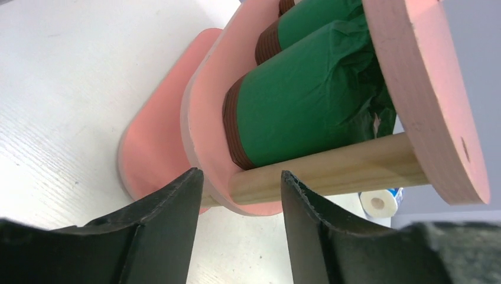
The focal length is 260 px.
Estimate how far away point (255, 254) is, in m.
0.479
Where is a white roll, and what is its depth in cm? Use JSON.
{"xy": [380, 201], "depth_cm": 78.3}
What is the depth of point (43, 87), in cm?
31.2
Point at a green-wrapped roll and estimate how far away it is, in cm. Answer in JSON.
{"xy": [305, 103], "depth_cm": 17.1}
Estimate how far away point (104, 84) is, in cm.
36.3
